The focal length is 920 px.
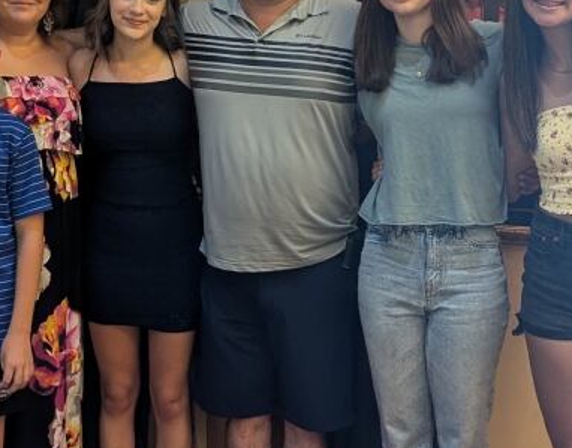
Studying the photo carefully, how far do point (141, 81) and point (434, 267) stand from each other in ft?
2.82

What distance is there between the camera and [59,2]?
7.84 feet

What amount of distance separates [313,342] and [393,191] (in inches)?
17.3

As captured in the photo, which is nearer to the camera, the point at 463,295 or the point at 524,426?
the point at 463,295

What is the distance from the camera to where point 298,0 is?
2.33 meters

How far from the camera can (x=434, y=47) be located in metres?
2.15

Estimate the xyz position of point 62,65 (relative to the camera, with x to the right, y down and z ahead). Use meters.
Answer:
(-0.59, -0.42, 2.37)

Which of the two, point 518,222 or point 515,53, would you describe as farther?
point 518,222

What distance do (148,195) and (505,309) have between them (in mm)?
901

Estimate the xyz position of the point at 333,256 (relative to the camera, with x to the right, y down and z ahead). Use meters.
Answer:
(0.12, 0.08, 2.33)

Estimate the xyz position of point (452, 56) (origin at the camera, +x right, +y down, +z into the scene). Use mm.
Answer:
(381, -385, 2139)

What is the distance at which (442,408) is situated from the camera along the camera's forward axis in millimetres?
2200

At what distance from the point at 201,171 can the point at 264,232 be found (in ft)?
0.81

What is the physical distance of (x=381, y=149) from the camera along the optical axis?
225cm

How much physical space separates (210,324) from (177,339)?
95 mm

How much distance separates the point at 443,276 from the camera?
215 centimetres

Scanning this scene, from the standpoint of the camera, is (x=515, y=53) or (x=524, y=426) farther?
(x=524, y=426)

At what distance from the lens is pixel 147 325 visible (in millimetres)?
2351

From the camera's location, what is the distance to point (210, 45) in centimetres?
234

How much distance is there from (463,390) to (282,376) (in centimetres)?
46

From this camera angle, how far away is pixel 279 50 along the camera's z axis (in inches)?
89.7
